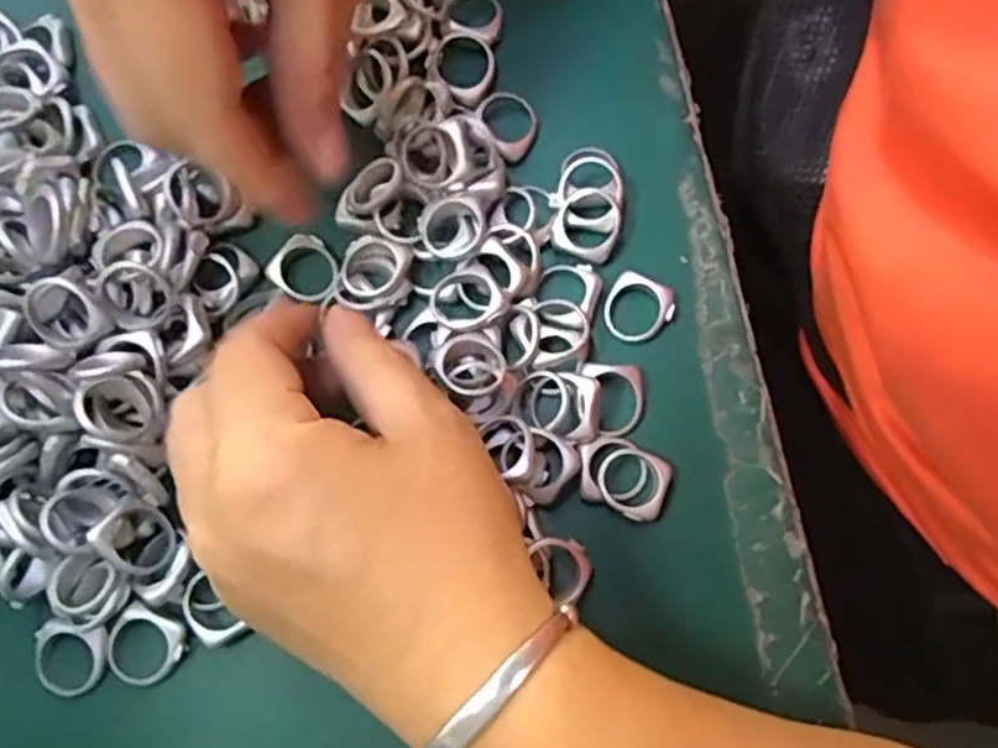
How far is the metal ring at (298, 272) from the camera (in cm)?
26.3
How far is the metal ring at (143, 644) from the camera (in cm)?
24.0
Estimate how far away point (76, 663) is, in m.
0.24
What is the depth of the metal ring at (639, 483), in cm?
24.7
